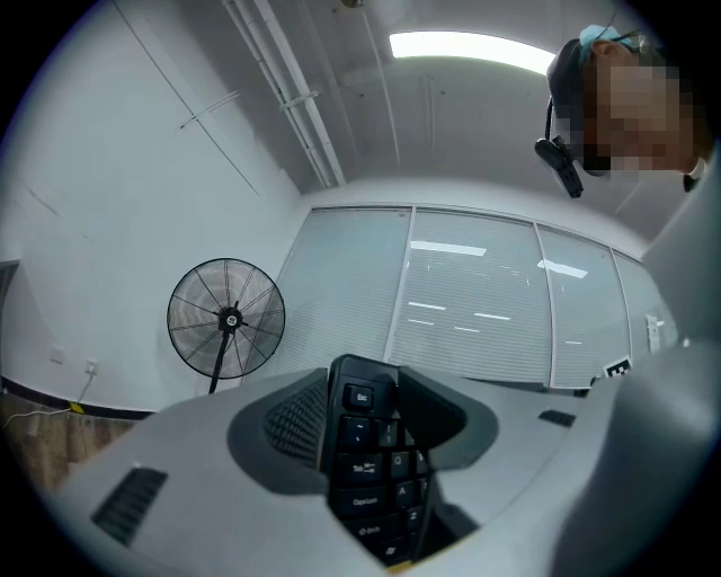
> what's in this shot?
A fisheye gripper view of a black keyboard held between two dark jaws, in a white-walled room with a row of blinds-covered glass panels behind.
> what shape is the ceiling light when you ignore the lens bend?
It's a long, narrow strip.
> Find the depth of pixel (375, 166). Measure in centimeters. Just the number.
175.6
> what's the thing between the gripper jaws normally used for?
It's used for typing text and commands into a computer.
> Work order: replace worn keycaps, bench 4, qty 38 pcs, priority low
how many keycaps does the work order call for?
38 pcs
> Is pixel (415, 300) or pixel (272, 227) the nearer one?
pixel (415, 300)
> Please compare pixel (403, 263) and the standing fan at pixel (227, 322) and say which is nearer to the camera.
standing fan at pixel (227, 322)
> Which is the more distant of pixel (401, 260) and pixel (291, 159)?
pixel (291, 159)
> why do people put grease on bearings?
Grease cuts friction and wear between the moving parts and helps keep dirt and moisture out.
